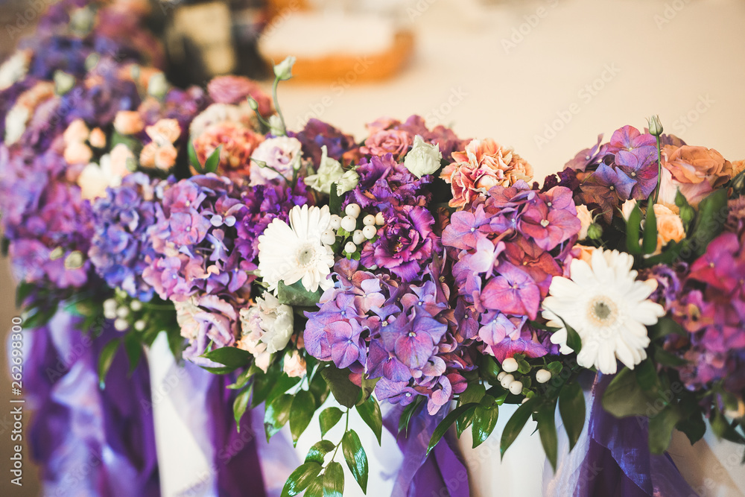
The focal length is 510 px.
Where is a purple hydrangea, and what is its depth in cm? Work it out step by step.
Location: (509, 264)
Endpoints: (490, 353), (526, 185)
Size in the image = √((526 − 490)² + (353 − 185)²) = 172 px
True size ≈ 14.1 cm
Depth = focal length × true size ÷ size in the image = 510 × 14.1 ÷ 172 = 41.8 cm
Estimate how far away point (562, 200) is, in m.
0.430
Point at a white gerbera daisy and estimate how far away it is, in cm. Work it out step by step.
Location: (603, 310)
Endpoints: (583, 261), (629, 368)
Size in the image = √((629 − 583)² + (368 − 261)²) = 116 px
True size ≈ 9.0 cm
Depth = focal length × true size ÷ size in the image = 510 × 9.0 ÷ 116 = 39.6 cm
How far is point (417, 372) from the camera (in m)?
0.433
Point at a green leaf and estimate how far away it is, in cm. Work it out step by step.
Location: (548, 430)
Endpoints: (544, 398), (554, 470)
Size in the image = √((554 − 544)² + (470 − 398)²) = 73 px
True size ≈ 5.8 cm
Depth = focal length × true size ÷ size in the image = 510 × 5.8 ÷ 73 = 40.5 cm
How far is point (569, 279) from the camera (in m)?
0.409
